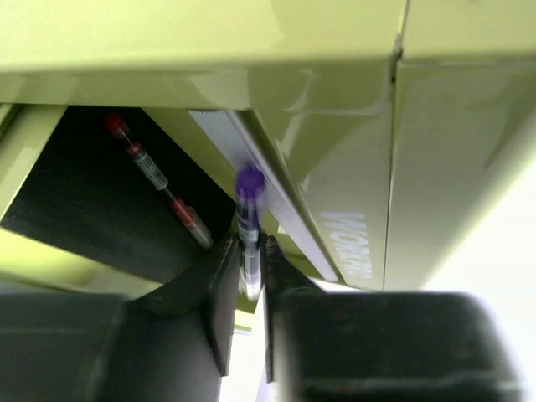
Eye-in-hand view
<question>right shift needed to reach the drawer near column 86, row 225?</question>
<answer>No.</answer>
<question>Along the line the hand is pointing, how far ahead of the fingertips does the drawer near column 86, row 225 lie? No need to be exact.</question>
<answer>Estimated 0.02 m.</answer>
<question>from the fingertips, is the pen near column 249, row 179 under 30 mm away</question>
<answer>No.</answer>
